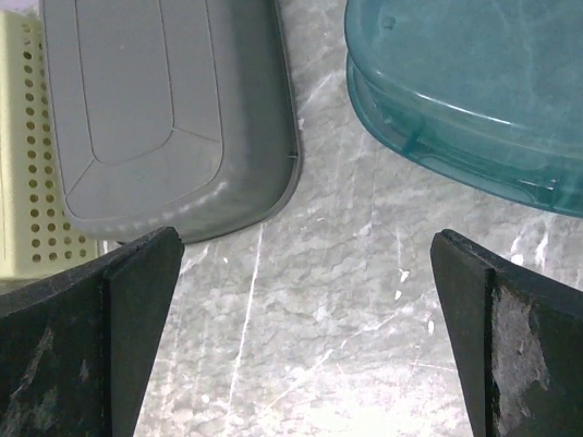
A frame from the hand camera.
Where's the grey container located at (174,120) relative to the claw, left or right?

Left

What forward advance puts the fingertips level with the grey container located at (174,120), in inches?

Approx. 6.8 in

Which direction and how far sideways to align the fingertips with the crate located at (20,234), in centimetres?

28.6 cm left

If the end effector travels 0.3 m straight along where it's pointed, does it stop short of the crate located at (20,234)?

No

